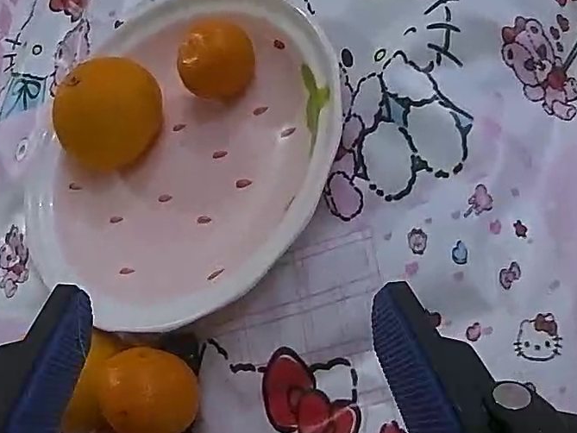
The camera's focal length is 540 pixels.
1. Say whether the pink plate at (x=193, y=248) appears up or down from the small mandarin in the image.
Down.
2. Is the measured width of the small mandarin below 10 centimeters? True or false?
True.
3. Which way sideways should the pink plate at (x=193, y=248) move so that it sits halfway across the photo horizontally?
Right.
